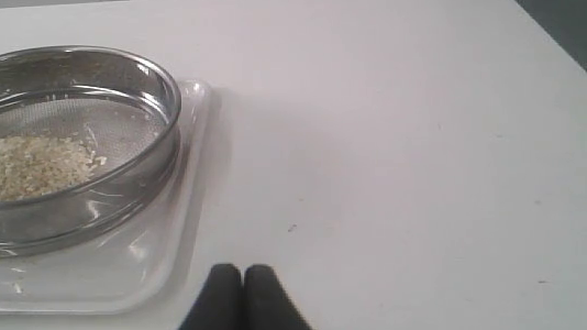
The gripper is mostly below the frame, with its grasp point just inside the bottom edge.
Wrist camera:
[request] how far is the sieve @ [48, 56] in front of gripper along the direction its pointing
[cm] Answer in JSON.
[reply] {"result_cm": 36.0}
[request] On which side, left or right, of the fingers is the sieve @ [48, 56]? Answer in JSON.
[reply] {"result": "left"}
